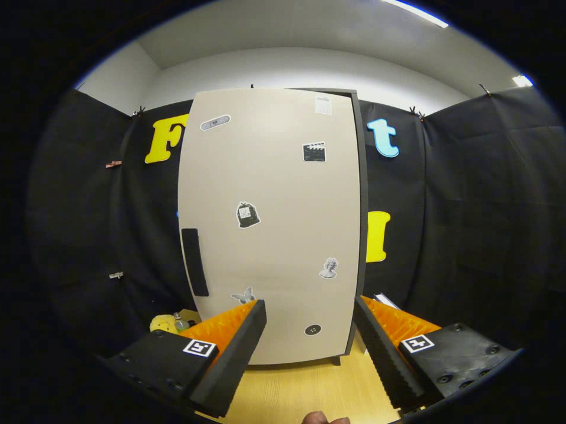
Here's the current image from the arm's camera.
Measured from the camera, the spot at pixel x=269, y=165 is 0.293 metres away.
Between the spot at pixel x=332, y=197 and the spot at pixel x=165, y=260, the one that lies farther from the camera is the spot at pixel x=165, y=260.
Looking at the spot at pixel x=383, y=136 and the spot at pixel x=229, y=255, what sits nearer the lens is the spot at pixel x=229, y=255.
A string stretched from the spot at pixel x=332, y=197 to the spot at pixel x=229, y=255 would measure 0.198 metres.
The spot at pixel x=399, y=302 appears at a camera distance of 0.875 metres.
